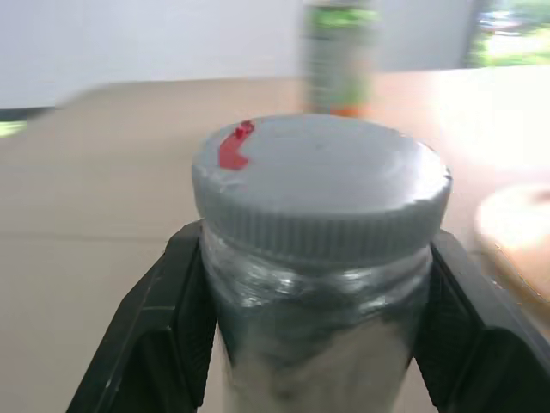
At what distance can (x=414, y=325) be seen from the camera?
0.227 ft

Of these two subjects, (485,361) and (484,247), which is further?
(484,247)

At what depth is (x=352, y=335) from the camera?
0.06m

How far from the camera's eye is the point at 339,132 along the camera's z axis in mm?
73

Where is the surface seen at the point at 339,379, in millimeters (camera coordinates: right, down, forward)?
(12, 33, 66)

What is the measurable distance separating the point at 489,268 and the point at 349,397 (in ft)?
0.54

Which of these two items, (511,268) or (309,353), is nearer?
(309,353)

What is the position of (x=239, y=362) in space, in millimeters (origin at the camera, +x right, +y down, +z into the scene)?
(-8, 33, 71)

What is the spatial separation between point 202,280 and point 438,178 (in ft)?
0.17

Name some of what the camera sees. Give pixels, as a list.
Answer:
- grey jar (320, 194)

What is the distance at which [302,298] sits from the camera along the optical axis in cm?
5.7

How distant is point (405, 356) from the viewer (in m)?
0.07

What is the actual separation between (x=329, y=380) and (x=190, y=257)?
0.04 metres

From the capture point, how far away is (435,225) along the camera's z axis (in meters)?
0.06

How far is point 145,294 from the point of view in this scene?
63mm

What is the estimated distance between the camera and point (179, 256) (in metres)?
0.07
